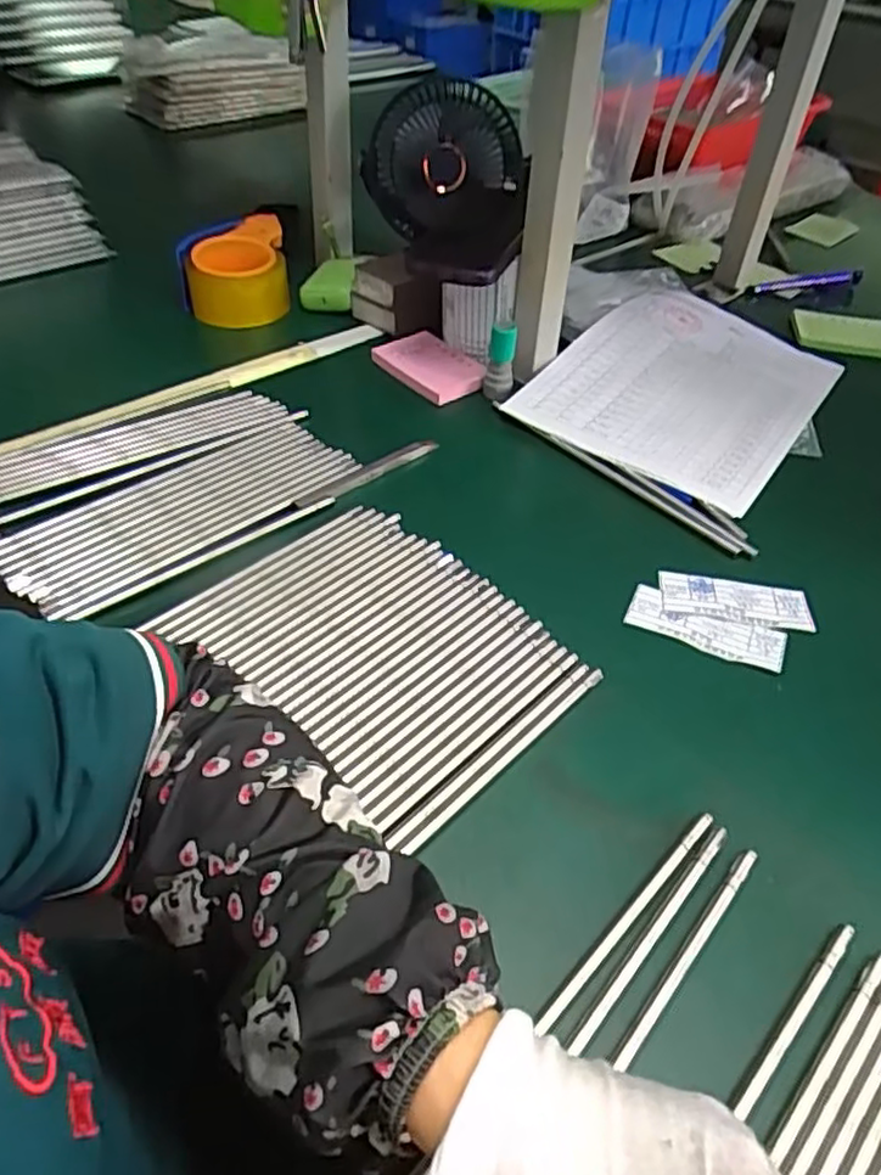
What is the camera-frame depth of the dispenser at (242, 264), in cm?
79.3
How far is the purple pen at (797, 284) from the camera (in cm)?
88.1
